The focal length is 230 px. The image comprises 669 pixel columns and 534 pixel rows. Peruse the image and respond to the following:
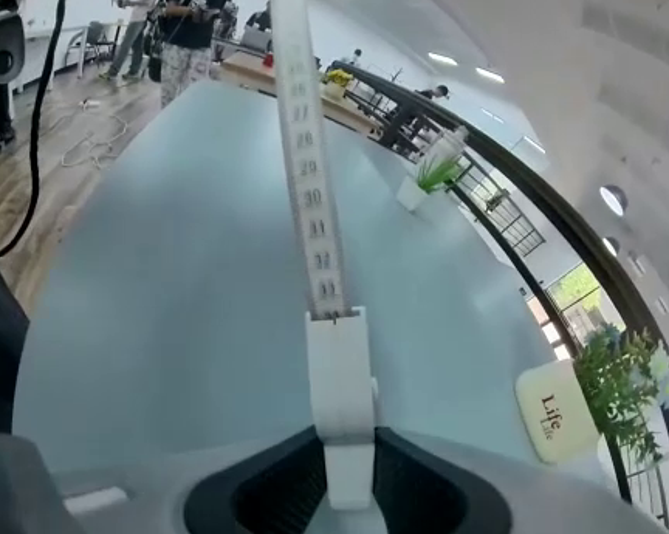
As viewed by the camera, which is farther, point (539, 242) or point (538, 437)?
point (539, 242)

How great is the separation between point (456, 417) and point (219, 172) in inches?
12.59

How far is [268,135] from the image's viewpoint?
360mm

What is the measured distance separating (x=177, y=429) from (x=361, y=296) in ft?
0.524

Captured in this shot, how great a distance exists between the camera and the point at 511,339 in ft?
1.012

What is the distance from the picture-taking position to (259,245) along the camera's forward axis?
0.185 meters

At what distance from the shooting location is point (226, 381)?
0.107 m

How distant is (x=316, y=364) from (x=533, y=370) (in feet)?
1.028

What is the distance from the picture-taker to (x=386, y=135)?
1.306 m

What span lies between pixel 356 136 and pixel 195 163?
0.559 meters

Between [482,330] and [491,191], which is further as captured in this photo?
[491,191]

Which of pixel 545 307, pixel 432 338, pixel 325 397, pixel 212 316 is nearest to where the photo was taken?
pixel 325 397

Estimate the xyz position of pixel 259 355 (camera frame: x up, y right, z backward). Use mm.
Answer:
(-49, -44, -125)

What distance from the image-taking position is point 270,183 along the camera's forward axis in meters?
0.257

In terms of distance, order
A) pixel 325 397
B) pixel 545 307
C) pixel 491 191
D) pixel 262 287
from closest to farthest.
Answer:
pixel 325 397 → pixel 262 287 → pixel 545 307 → pixel 491 191

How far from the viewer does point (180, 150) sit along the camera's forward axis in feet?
0.749

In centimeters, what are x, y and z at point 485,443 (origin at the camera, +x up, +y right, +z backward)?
(-15.3, 13.5, -14.7)

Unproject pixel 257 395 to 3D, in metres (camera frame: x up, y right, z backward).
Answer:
(-0.066, -0.042, -0.109)

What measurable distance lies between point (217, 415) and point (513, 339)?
0.418 m

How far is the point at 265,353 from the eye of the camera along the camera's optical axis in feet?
0.418

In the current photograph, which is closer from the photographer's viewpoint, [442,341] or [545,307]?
[442,341]

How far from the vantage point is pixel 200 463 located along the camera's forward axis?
0.074m

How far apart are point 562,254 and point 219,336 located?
6.912 m
